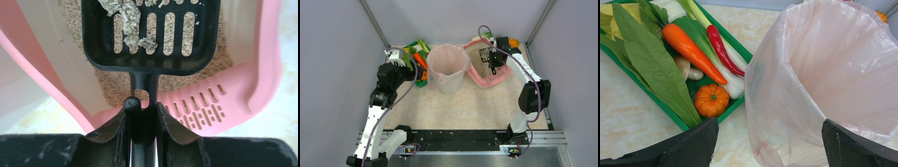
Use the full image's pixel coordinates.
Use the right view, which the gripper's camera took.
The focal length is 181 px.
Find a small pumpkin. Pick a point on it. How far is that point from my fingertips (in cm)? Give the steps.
Where the fingertips would meet: pixel (768, 123), depth ≈ 14.9 cm
Small pumpkin: pixel (711, 100), depth ≈ 40.1 cm
Ahead = object depth - fingertip depth = 40.1 - 14.9 = 25.2 cm
Right of the fingertips ≈ -12.6 cm
Down from the fingertips ≈ -1.9 cm
Total distance = √(ahead² + right² + down²) = √(25.2² + (-12.6)² + (-1.9)²) = 28.2 cm
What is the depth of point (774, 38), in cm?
22.2
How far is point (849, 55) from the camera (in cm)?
33.6
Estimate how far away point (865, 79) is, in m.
0.32
